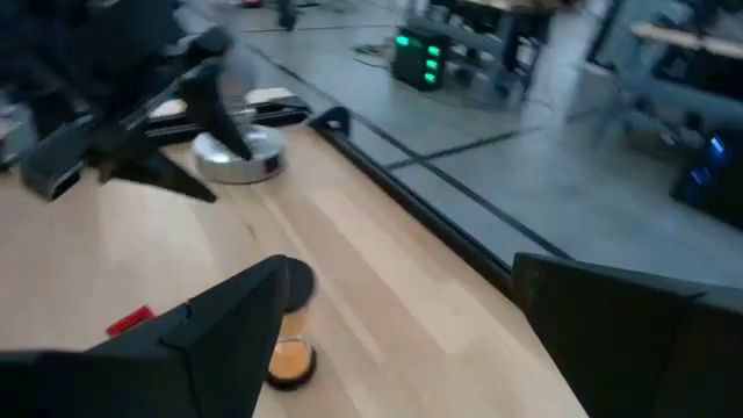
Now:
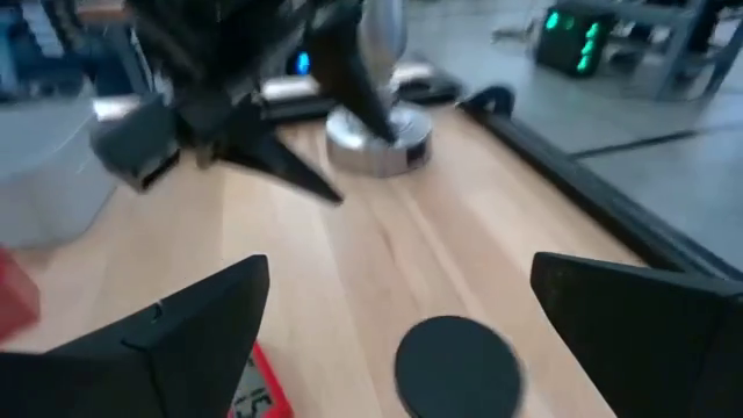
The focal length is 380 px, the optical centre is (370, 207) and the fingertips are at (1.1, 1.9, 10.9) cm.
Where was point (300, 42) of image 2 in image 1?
[176, 88]
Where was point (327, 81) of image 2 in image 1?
[195, 120]
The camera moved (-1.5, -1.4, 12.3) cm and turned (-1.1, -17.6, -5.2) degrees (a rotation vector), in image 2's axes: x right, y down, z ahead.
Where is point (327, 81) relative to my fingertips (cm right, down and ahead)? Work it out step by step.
Match in image 1: (195, 120)
Lens distortion: small
Corrected for the turn = (195, 120) rotated by (1.1, 17.6, 5.2) degrees = (330, 110)
Parallax in y = 110 - 81 = 29 px
Pixels from centre = 110 - 207 = -97 px
Depth = (focal length * move down - pixels from centre * move ahead) / parallax = (380 * (-1.4) - (-97) * 12.3) / 29 = (-532 - (-1193.1)) / 29 = 661.1 / 29 = 22.8 cm
Right of the camera = (x - centre x) * depth / focal length = (327 - 370) * 22.8 / 380 = -2.6 cm
Down from the camera = (y - centre y) * depth / focal length = (81 - 207) * 22.8 / 380 = -7.6 cm
Offset = (right, down, depth) - fingertips = (-2.6, -7.6, 22.8) - (1.1, 1.9, 10.9) = (-3.7, -9.5, 11.9) cm
Between the fingers? no
